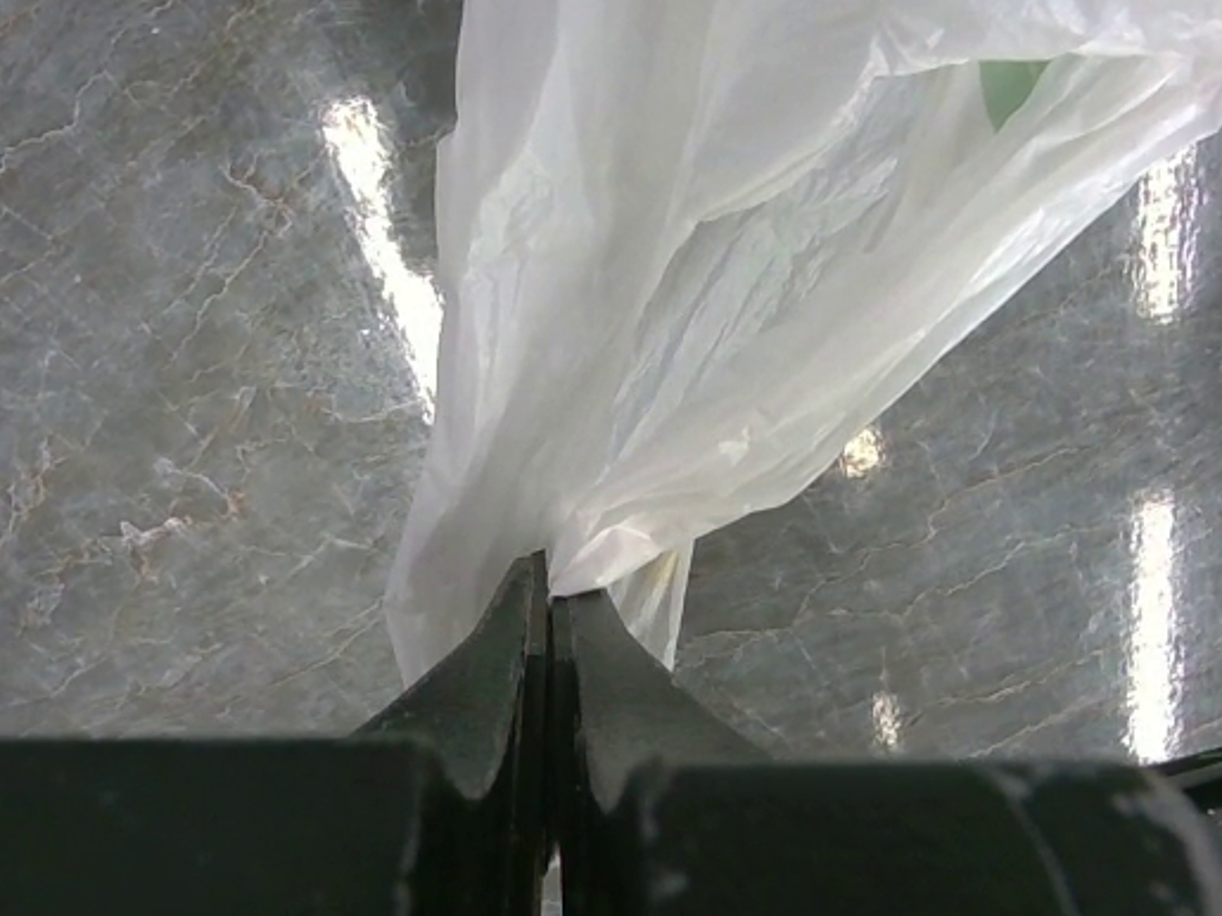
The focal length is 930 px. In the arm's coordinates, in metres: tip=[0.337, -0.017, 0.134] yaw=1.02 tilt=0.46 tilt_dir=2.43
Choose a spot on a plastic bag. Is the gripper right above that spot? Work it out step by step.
Plastic bag: pixel (779, 126)
Where the gripper would land: (523, 341)
Error right in the image ≈ 0.037 m
Error up in the image ≈ 0.065 m
Image right, in the arm's axes = (cos(yaw), sin(yaw)) = (cos(1.02), sin(1.02)) = (0.523, 0.852)
Image up, in the arm's axes = (-sin(yaw), cos(yaw)) = (-0.852, 0.523)
Move = error right × image right + error up × image up = 0.037 × (0.523, 0.852) + 0.065 × (-0.852, 0.523) = (-0.036, 0.066) m
Goal = tip + move = (0.337, -0.017) + (-0.036, 0.066) = (0.301, 0.049) m
Distance to move = √((-0.036)² + 0.066²) = 0.075 m
Lined up (within 0.02 m)? 0.075 ≥ 0.02, so no
